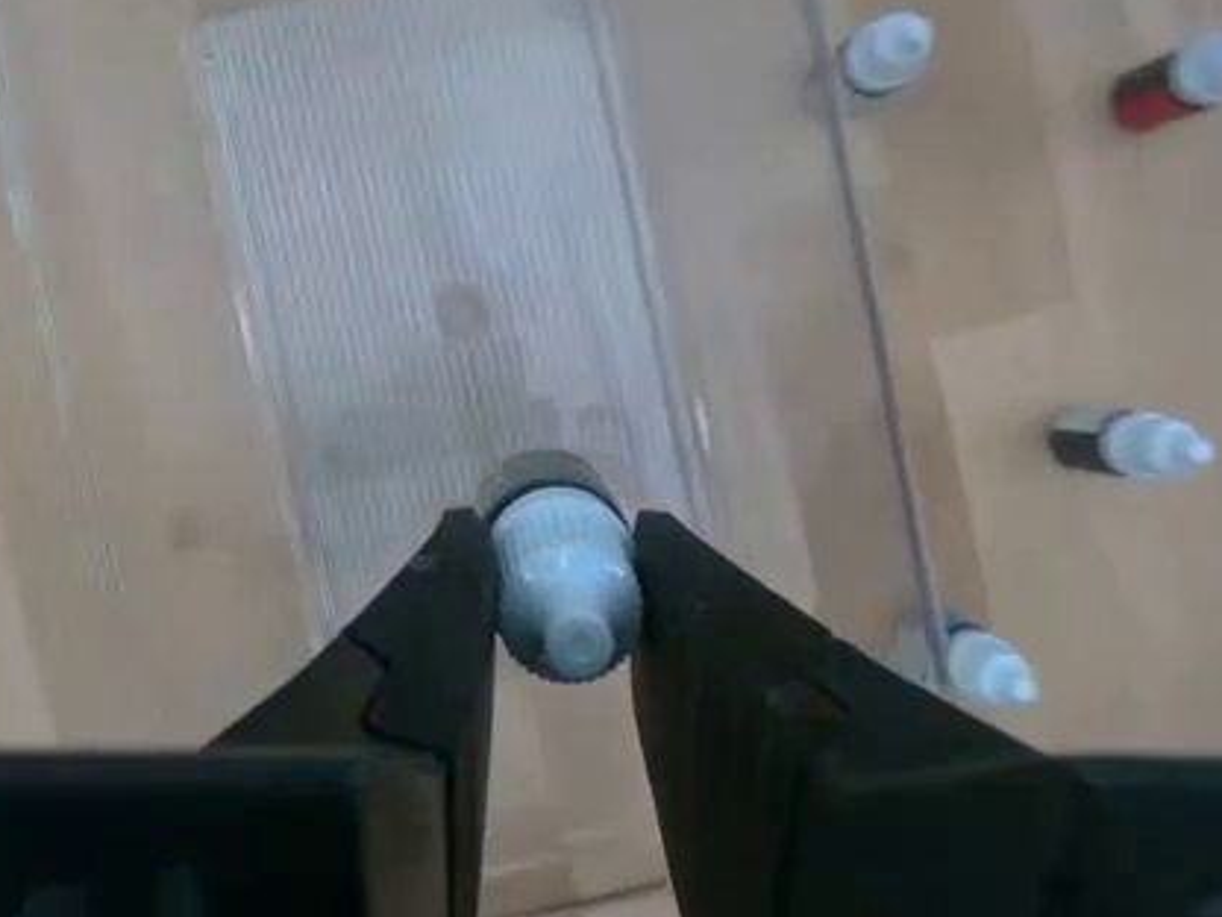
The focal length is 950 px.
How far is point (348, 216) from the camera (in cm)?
27.8
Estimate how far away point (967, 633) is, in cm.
26.4
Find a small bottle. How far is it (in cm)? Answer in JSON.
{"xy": [1220, 72], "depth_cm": 24.1}
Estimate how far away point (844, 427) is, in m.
0.281
